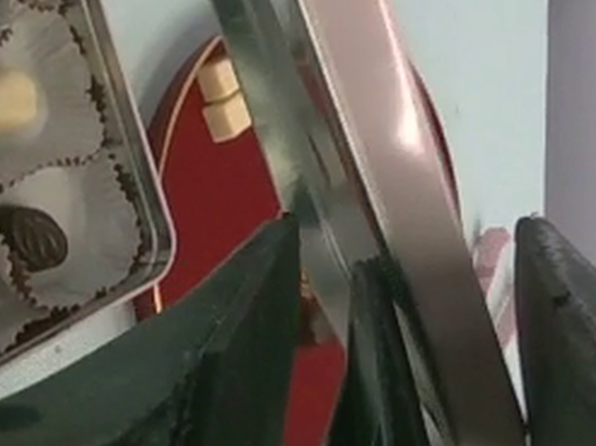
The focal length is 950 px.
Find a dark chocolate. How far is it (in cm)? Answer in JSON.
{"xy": [37, 244], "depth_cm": 40.0}
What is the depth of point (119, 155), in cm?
42.1
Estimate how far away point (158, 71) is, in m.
0.49
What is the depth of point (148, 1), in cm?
49.3
